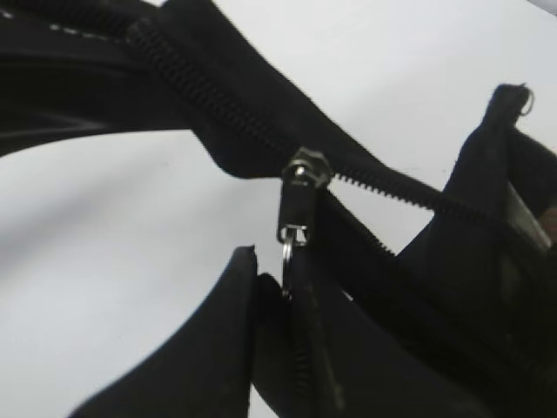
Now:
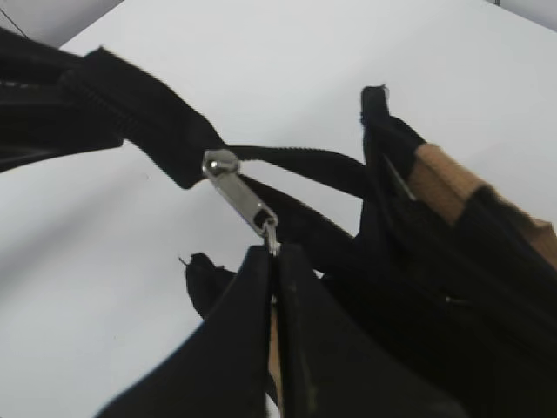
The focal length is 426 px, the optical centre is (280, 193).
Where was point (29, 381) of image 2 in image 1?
[27, 370]
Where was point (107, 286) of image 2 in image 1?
[122, 276]
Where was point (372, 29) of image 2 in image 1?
[434, 31]
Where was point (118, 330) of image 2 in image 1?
[130, 326]
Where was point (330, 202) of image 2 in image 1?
[374, 213]
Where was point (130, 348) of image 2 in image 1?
[142, 348]
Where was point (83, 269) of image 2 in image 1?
[97, 254]
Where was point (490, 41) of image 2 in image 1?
out of view
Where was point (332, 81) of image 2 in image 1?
[386, 82]
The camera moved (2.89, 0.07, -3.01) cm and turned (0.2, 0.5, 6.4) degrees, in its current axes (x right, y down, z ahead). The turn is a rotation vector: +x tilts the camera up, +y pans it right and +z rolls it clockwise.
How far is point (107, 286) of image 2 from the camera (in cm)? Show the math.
Same point in image 1: (122, 276)
Lens distortion: small
Without the rotation = (122, 276) rotated by (-0.2, -0.5, -6.4) degrees = (128, 295)
Parallax in x = 128 - 107 = 21 px
Pixels from centre = 128 - 280 = -152 px
Depth = (focal length × move right - pixels from centre × move ahead) / parallax = (426 × 2.89 - (-152) × (-3.01)) / 21 = (1231.14 - 457.52) / 21 = 773.62 / 21 = 36.8 cm
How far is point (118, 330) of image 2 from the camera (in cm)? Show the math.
Same point in image 1: (130, 326)
Lens distortion: small
Without the rotation = (130, 326) rotated by (-0.2, -0.5, -6.4) degrees = (142, 344)
Parallax in x = 142 - 118 = 24 px
Pixels from centre = 142 - 280 = -138 px
Depth = (focal length × move right - pixels from centre × move ahead) / parallax = (426 × 2.89 - (-138) × (-3.01)) / 24 = (1231.14 - 415.38) / 24 = 815.76 / 24 = 34.0 cm
